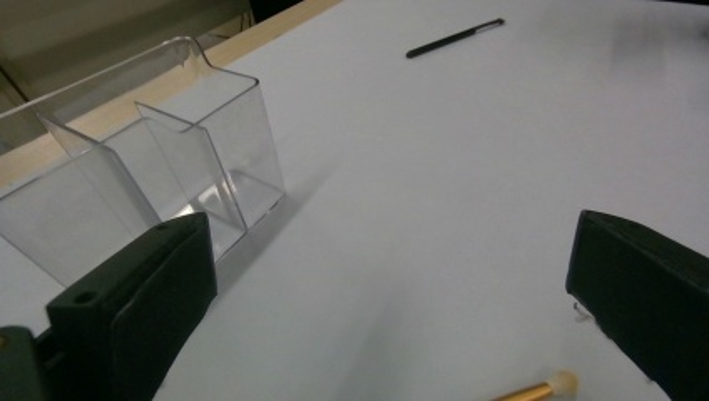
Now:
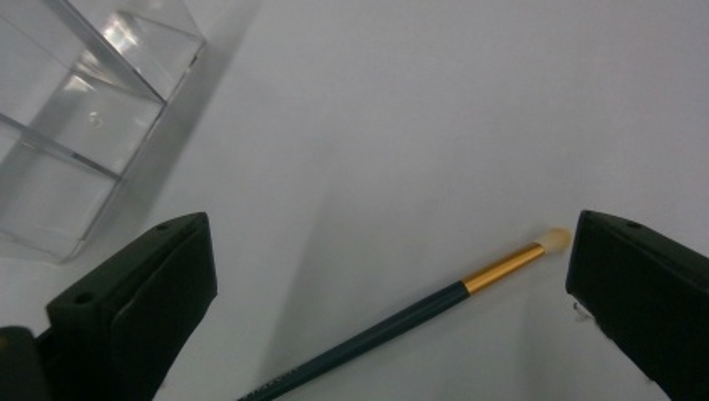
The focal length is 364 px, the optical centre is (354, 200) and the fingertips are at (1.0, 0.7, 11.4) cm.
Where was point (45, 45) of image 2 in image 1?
[183, 183]
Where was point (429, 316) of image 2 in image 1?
out of view
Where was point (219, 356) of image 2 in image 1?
out of view
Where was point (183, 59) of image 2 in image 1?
[266, 204]
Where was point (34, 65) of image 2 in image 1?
[167, 197]
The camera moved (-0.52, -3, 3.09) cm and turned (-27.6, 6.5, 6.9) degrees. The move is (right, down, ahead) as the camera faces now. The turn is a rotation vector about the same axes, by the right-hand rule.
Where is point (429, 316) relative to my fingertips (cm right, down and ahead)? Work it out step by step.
Match in image 1: out of view, so can't triangulate
Depth by eye ~ 14.4 cm
Right of the camera = (x - centre x) * depth / focal length = (429 - 354) * 14.4 / 364 = 3.0 cm
Down from the camera = (y - centre y) * depth / focal length = (316 - 200) * 14.4 / 364 = 4.6 cm
Offset = (right, down, depth) - fingertips = (3.0, 4.6, 14.4) - (1.0, 0.7, 11.4) = (2.0, 3.9, 3.0) cm
Is that point where the fingertips would close? no
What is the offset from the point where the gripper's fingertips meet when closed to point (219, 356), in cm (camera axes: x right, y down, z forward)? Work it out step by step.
Match in image 1: out of view, so can't triangulate
Depth by eye ~ 14.5 cm
Right of the camera = (x - centre x) * depth / focal length = (219 - 354) * 14.5 / 364 = -5.4 cm
Down from the camera = (y - centre y) * depth / focal length = (356 - 200) * 14.5 / 364 = 6.2 cm
Offset = (right, down, depth) - fingertips = (-5.4, 6.2, 14.5) - (1.0, 0.7, 11.4) = (-6.4, 5.5, 3.1) cm
Is that point where the fingertips would close? no
